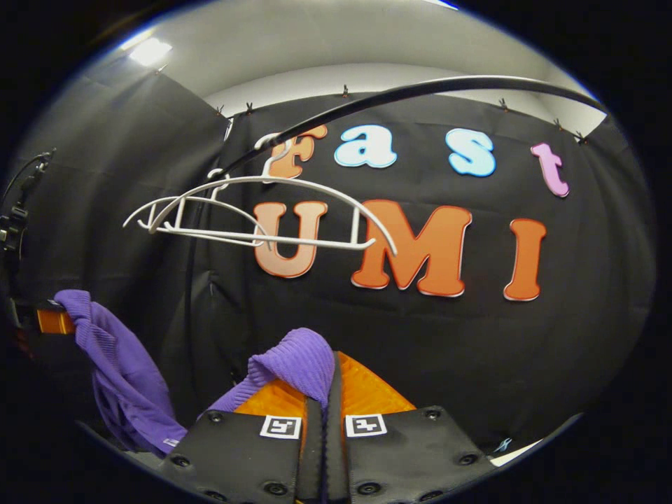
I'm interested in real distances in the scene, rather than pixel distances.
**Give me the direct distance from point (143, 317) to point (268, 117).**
130.3 cm

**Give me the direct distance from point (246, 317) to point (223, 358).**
30.2 cm

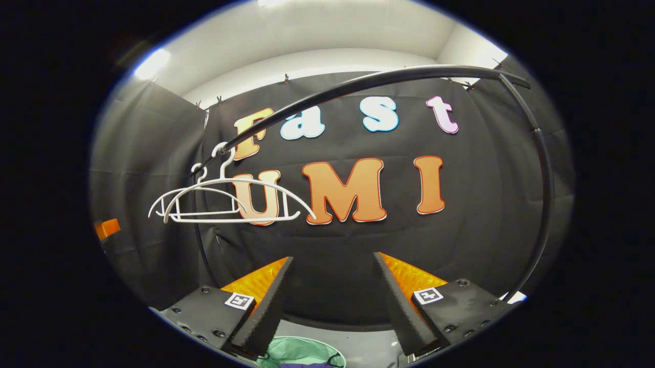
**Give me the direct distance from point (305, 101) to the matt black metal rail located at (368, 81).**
8.7 cm

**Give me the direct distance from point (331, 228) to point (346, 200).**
16.8 cm

